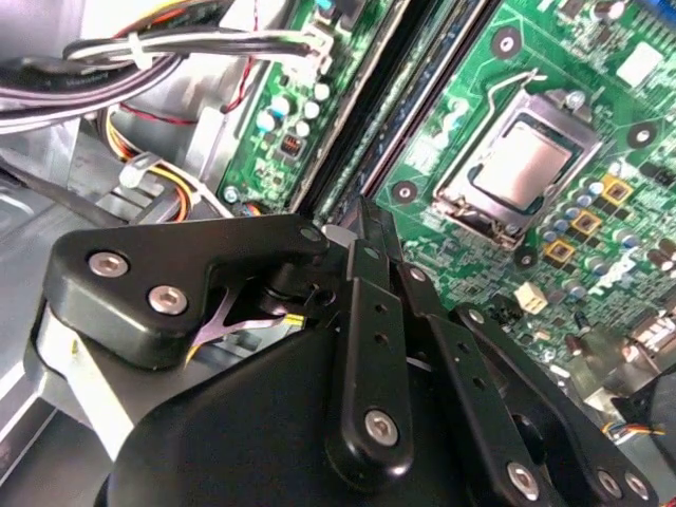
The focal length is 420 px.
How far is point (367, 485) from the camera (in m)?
0.06
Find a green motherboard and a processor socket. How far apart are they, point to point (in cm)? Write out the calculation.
Green motherboard: at (301, 110), depth ≈ 18.1 cm
Processor socket: at (503, 182), depth ≈ 19.2 cm
Difference in the image plane ≈ 9.7 cm
Depth difference = 19.2 - 18.1 = 1.1 cm
Total distance = √(difference in the image plane² + depth difference²) = √(9.7² + 1.1²) = 9.8 cm
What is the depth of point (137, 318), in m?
0.07
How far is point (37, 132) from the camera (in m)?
0.15
